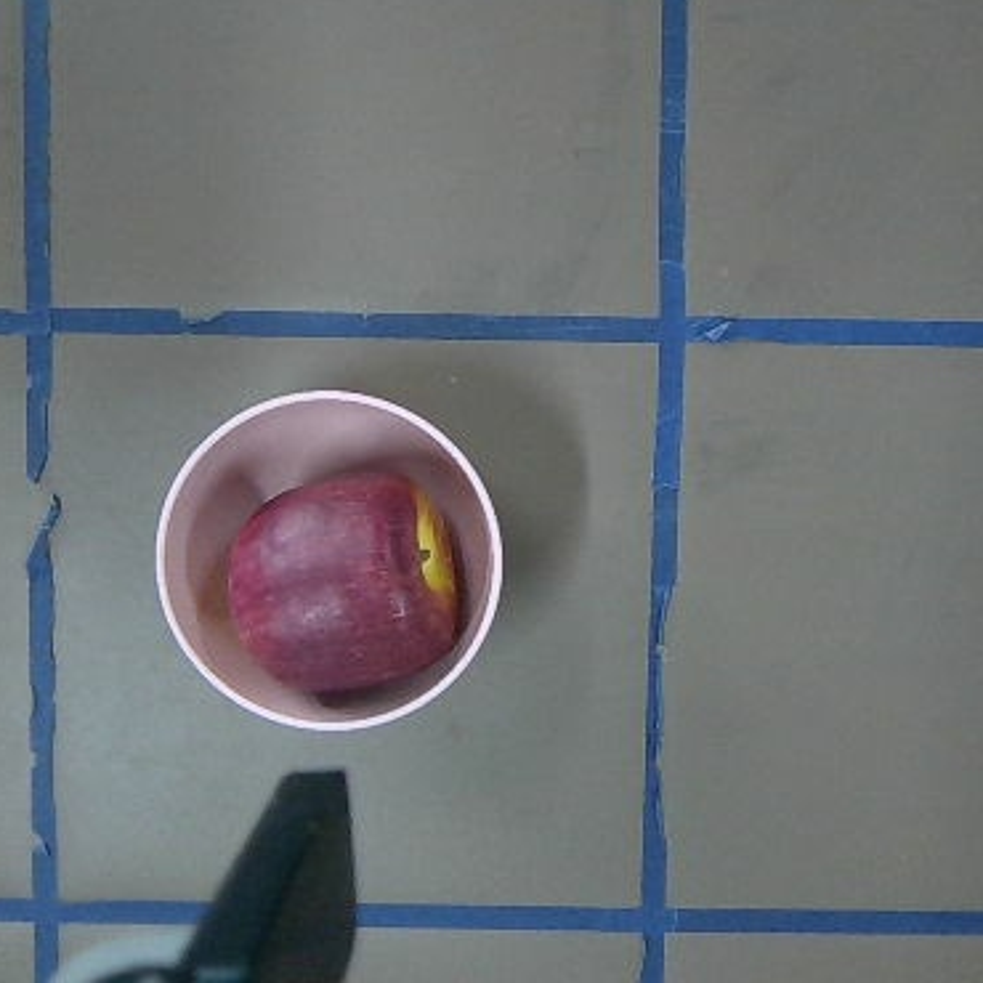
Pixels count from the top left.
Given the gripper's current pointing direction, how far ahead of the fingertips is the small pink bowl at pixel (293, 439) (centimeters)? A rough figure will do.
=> approximately 31 centimeters
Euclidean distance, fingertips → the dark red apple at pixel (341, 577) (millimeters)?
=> approximately 277 millimeters
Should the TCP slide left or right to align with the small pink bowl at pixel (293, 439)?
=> left
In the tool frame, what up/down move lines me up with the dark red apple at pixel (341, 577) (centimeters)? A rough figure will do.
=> 5 centimeters down
